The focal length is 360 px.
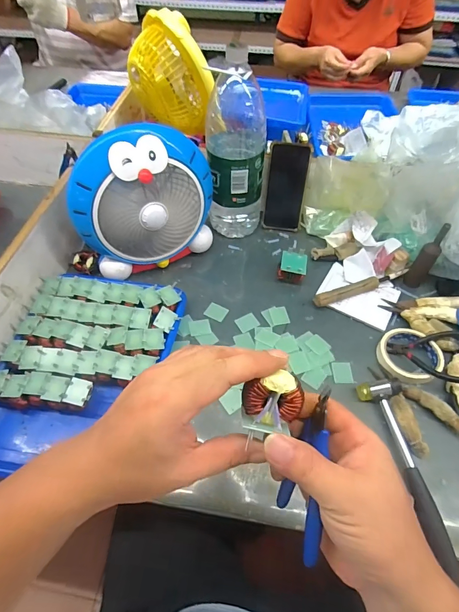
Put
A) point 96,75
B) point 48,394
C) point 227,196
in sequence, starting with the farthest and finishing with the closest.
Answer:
point 96,75, point 227,196, point 48,394

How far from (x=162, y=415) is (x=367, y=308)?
50.6cm

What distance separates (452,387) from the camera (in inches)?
21.09

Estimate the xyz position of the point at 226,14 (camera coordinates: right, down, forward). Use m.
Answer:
(-0.014, -1.673, 2.063)

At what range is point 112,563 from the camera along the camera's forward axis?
513 mm

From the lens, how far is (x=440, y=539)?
0.42 meters

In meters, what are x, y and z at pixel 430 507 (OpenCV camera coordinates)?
(0.247, 0.247, 0.442)

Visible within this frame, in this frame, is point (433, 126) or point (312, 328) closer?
point (312, 328)

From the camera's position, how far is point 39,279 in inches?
24.58

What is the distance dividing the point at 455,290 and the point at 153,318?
0.54 metres

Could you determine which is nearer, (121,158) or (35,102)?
(121,158)

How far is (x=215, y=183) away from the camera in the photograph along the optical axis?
650 millimetres

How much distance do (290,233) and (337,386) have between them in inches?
13.70

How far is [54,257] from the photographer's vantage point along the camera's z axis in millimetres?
657

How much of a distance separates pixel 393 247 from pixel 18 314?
0.65 meters

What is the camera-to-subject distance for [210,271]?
0.70m

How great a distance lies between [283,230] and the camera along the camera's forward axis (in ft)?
2.50

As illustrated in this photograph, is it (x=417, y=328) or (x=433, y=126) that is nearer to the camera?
(x=417, y=328)

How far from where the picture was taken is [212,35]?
2170 mm

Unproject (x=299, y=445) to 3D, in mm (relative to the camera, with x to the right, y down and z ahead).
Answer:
(46, 93, 240)

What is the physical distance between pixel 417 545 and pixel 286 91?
122.1 centimetres

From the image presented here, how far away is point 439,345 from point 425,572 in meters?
0.43

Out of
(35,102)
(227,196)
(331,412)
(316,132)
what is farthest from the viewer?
(316,132)
